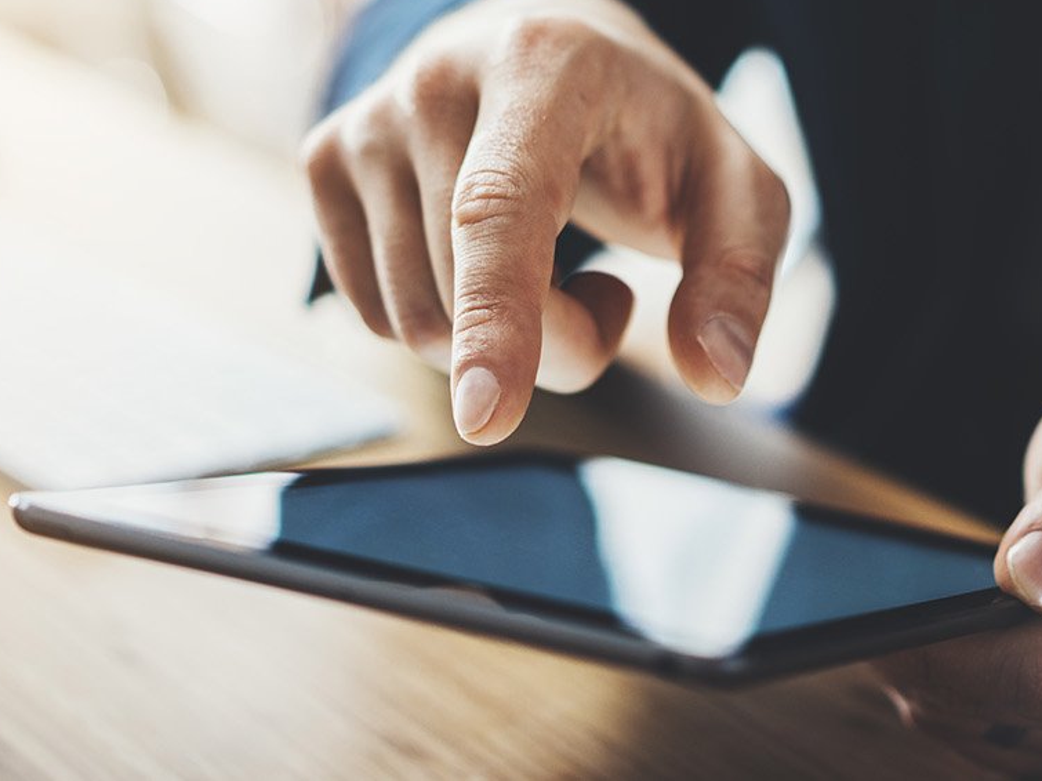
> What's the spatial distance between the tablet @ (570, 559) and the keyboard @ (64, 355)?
About 22.2 cm, straight-line.
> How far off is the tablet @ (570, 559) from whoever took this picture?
52.4 cm or so.
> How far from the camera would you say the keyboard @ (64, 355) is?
I'd say 68.6 cm.
